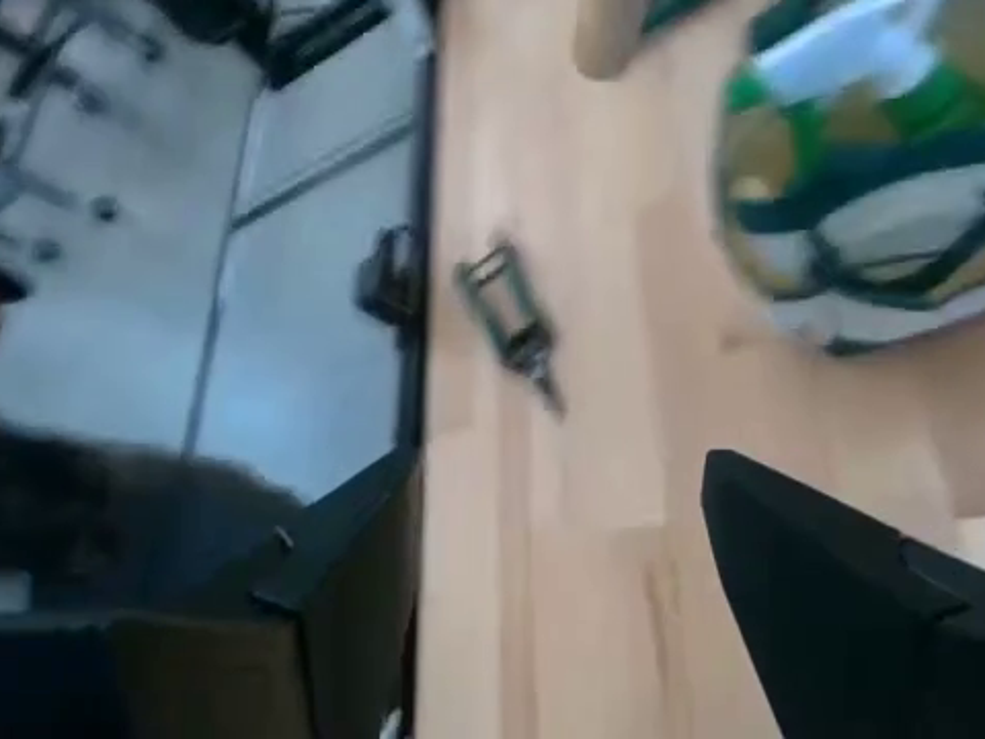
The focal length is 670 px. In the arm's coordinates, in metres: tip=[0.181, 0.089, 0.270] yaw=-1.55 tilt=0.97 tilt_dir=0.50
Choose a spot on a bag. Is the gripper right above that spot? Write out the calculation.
Bag: pixel (932, 224)
Where the gripper would land: (858, 621)
Offset right in the picture ≈ 0.073 m
Offset up in the picture ≈ 0.139 m
Picture right, in the arm's axes = (cos(yaw), sin(yaw)) = (cos(-1.55), sin(-1.55)) = (0.021, -1.000)
Picture up, in the arm's axes = (-sin(yaw), cos(yaw)) = (1.000, 0.021)
Move = offset right × picture right + offset up × picture up = 0.073 × (0.021, -1.000) + 0.139 × (1.000, 0.021) = (0.141, -0.070) m
Target = tip + move = (0.181, 0.089) + (0.141, -0.070) = (0.322, 0.019) m
Distance to move = √(0.141² + (-0.070)²) = 0.157 m
Lined up (within 0.02 m)? 0.157 ≥ 0.02, so no
